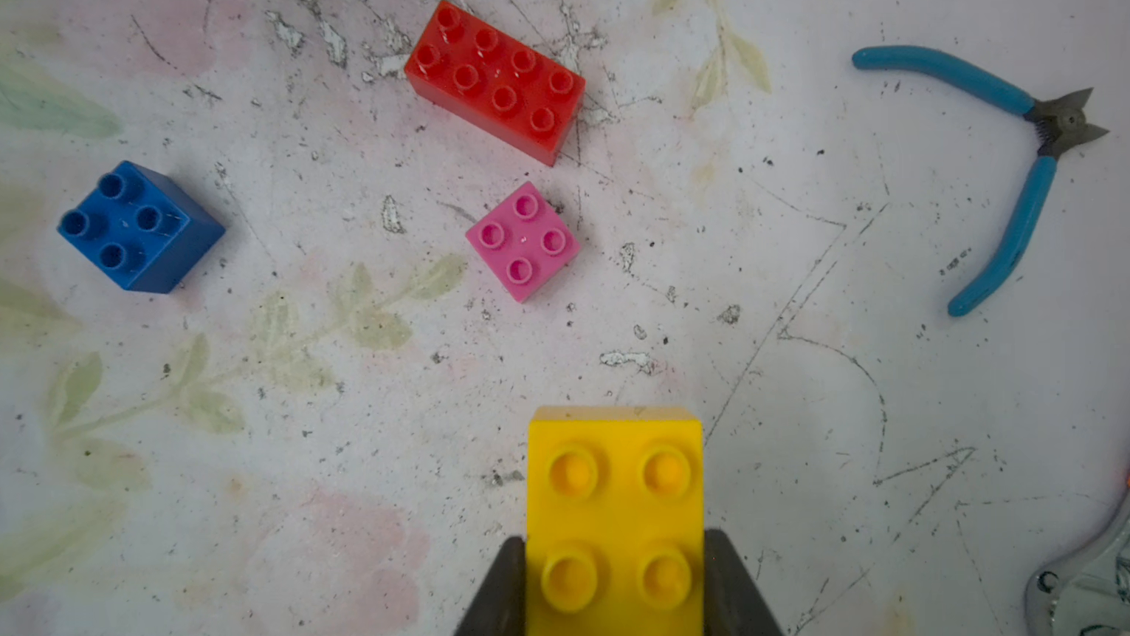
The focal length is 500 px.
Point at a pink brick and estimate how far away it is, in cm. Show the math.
Location: (521, 239)
Edges: (495, 207), (551, 275)
Apparent size = sqrt((551 - 495)^2 + (275 - 207)^2) = 88 px
Real size ≈ 3.2 cm
Distance = focal length * real size / apparent size = 500 * 3.2 / 88 = 18.2 cm
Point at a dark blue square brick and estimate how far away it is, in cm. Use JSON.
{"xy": [137, 227], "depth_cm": 17.0}
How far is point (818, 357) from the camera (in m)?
0.216
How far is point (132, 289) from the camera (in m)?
0.174
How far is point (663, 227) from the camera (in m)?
0.214
